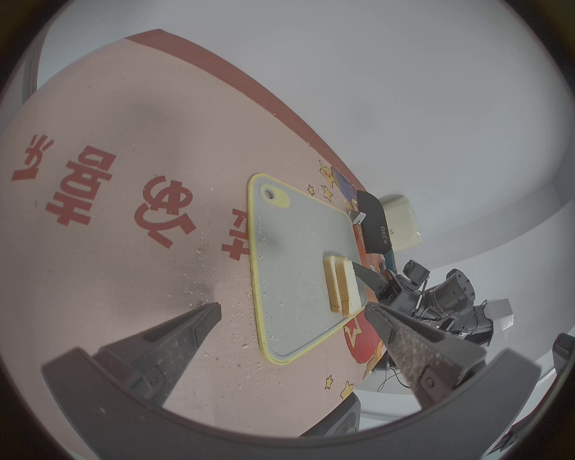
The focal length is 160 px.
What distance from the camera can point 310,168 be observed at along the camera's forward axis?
0.933 ft

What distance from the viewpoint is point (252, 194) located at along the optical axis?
0.510ft

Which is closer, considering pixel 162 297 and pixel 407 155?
pixel 162 297

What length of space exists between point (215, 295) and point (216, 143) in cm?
14.7

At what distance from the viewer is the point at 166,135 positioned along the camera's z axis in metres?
0.105

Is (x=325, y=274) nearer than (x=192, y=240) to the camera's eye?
No

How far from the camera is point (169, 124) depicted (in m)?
0.108

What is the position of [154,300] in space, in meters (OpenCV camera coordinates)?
(-0.083, 0.043, 0.073)

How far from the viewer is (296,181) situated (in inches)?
9.12

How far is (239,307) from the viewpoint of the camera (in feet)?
0.369

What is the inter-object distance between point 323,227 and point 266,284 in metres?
0.139

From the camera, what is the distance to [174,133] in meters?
0.111

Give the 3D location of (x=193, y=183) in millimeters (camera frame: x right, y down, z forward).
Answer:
(-80, -40, 116)

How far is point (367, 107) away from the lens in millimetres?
319

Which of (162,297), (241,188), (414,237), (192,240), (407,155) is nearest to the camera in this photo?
(162,297)

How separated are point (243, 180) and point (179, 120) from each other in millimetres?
95

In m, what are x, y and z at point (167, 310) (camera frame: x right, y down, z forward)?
(-0.076, 0.050, 0.077)

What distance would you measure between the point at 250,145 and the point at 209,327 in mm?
196

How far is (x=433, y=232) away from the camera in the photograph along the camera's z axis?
1.004 meters

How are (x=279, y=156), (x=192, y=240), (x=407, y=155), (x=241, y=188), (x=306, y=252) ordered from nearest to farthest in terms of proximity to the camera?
(x=192, y=240), (x=241, y=188), (x=306, y=252), (x=279, y=156), (x=407, y=155)

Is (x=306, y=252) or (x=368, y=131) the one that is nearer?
(x=306, y=252)

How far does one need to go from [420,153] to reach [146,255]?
737 millimetres

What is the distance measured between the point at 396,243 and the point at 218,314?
81.0 cm
